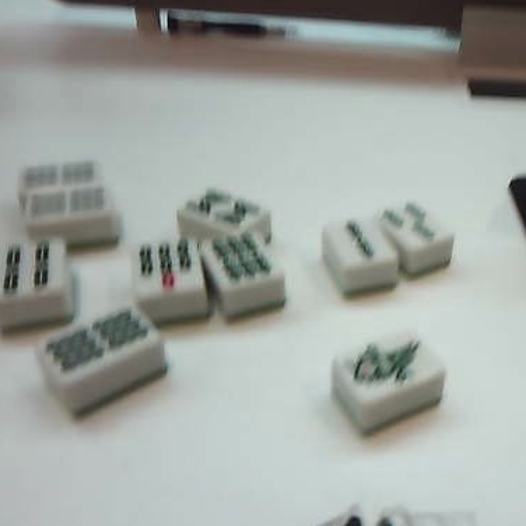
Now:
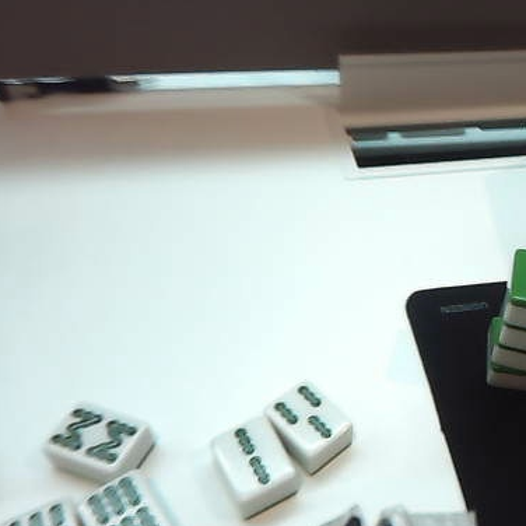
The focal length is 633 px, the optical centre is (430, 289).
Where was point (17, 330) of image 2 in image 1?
[163, 159]
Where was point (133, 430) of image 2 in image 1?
[257, 209]
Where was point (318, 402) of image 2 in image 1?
[423, 214]
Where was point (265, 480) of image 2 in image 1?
[370, 253]
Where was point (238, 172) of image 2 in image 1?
[363, 91]
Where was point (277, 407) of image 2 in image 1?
[385, 214]
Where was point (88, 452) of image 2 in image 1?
[215, 218]
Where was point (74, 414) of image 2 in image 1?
[207, 195]
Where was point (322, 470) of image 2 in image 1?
[419, 278]
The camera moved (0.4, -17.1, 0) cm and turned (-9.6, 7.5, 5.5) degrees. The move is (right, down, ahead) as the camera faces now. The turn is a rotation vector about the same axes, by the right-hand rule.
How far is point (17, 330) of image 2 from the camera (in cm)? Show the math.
Same point in image 1: (163, 159)
Lens distortion: small
Without the rotation = (163, 159) rotated by (9.6, -7.5, -5.5) degrees = (24, 64)
Shift in y = 64 − 330 = -266 px
Pixels from centre = 64 − 289 = -225 px
Depth = (focal length × move down − pixels from centre × move ahead) / shift = (633 × (-17.1) − (-225) × 0) / (-266) = (-10824.3 − 0) / (-266) = -10824.3 / (-266) = 40.7 cm
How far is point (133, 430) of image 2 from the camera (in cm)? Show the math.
Same point in image 1: (257, 209)
Lens distortion: small
Without the rotation = (257, 209) rotated by (9.6, -7.5, -5.5) degrees = (143, 114)
Shift in y = 114 − 430 = -316 px
Pixels from centre = 114 − 289 = -175 px
Depth = (focal length × move down − pixels from centre × move ahead) / shift = (633 × (-17.1) − (-175) × 0) / (-316) = (-10824.3 − 0) / (-316) = -10824.3 / (-316) = 34.3 cm
